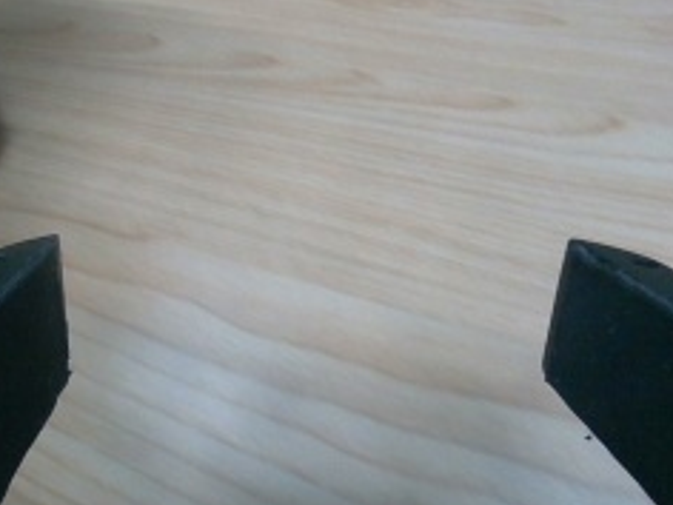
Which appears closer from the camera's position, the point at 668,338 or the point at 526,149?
the point at 668,338

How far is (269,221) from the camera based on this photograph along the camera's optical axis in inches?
6.97

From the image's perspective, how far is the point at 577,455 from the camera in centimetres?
13.8

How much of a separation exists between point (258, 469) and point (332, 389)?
0.98 inches

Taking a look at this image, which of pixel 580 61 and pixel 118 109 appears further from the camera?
pixel 580 61

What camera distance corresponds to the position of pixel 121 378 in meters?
0.142

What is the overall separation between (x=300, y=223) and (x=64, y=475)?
0.293ft

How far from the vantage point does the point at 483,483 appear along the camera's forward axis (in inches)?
5.21

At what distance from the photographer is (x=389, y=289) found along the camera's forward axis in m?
0.163

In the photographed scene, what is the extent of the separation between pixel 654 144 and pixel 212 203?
136 millimetres

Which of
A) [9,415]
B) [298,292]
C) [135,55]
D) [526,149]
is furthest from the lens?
[135,55]

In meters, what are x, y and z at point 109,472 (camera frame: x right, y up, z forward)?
(-0.049, -0.047, 0.128)

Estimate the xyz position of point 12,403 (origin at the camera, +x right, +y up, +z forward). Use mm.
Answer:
(-41, -19, 73)

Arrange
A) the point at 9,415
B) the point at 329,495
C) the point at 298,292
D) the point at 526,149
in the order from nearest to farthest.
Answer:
the point at 9,415 < the point at 329,495 < the point at 298,292 < the point at 526,149

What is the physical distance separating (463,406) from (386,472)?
0.024m

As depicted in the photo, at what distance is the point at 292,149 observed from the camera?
0.197 meters

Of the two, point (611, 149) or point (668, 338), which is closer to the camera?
point (668, 338)

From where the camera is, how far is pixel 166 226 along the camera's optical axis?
0.572 ft

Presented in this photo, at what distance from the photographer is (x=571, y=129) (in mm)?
208

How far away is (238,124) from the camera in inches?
8.09

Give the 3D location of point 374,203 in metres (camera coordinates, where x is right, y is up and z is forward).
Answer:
(0.010, 0.014, 0.183)

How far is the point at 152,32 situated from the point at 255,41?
0.043 m

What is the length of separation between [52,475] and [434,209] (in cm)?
12.1
